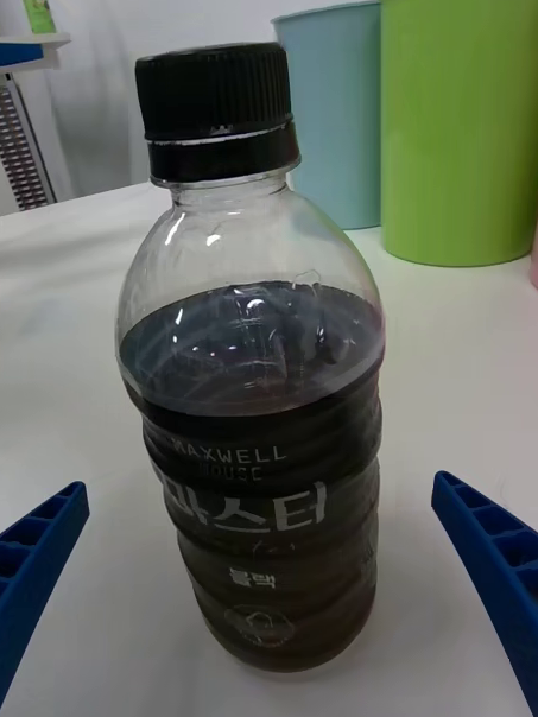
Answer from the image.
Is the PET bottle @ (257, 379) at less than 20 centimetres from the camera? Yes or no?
yes
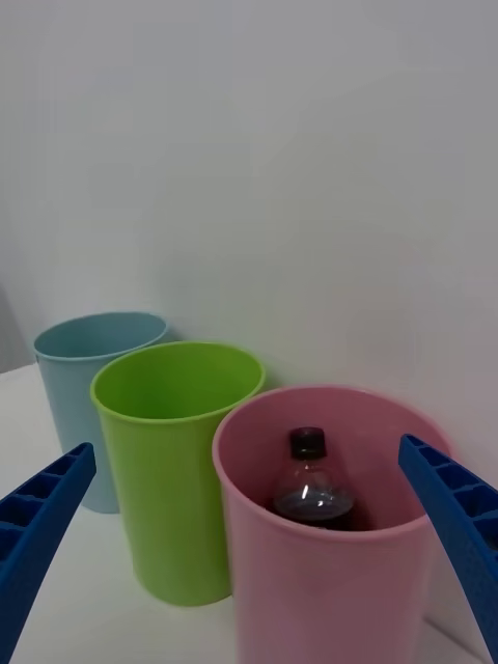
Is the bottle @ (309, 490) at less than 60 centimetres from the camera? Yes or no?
yes
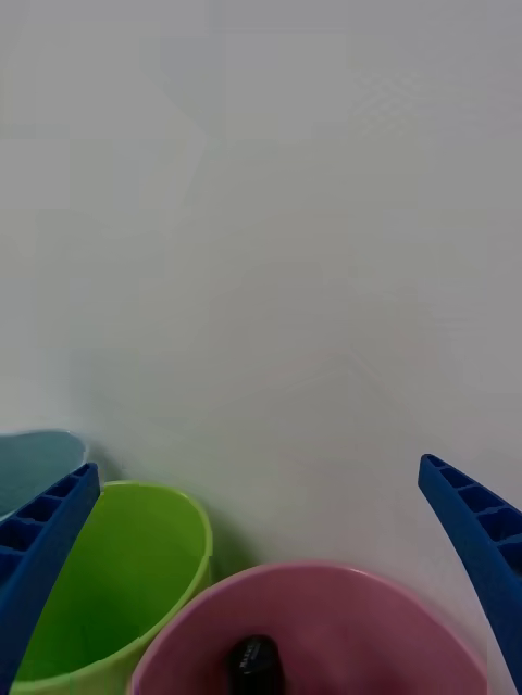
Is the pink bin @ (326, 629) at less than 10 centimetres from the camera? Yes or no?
no
